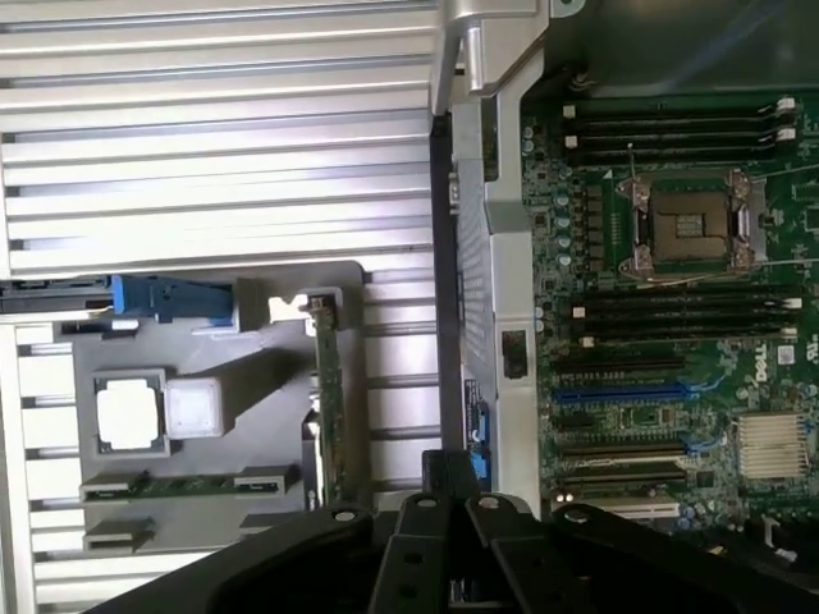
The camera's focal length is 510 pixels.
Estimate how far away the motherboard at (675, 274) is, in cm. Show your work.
Actual span ≈ 30.5 cm
Edges: (669, 98), (685, 532)
Span in pixels = √((685 − 669)² + (532 − 98)²) = 434 px
Depth = focal length × actual span / span in pixels = 510 × 30.5 / 434 = 35.8 cm
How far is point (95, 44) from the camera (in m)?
0.372
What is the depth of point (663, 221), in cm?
35.0
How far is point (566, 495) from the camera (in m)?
0.355
